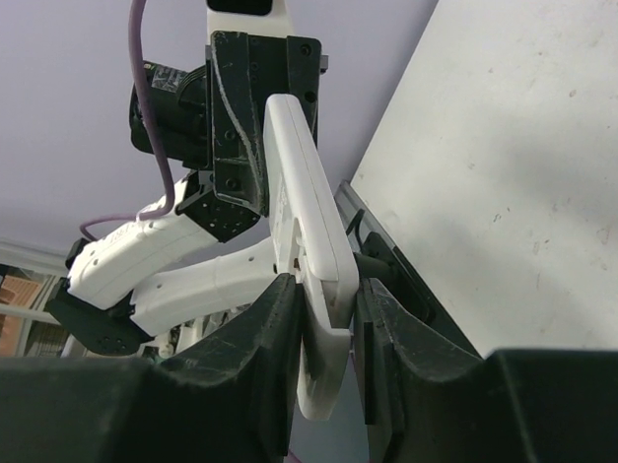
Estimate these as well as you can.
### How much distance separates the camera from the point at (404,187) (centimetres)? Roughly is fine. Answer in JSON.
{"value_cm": 59}

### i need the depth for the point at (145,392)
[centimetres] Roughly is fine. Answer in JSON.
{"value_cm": 4}

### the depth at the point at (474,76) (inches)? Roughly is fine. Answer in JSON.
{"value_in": 20}

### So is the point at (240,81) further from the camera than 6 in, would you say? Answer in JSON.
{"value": true}

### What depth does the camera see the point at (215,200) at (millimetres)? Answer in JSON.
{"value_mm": 390}

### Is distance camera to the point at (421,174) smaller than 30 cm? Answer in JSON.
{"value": false}

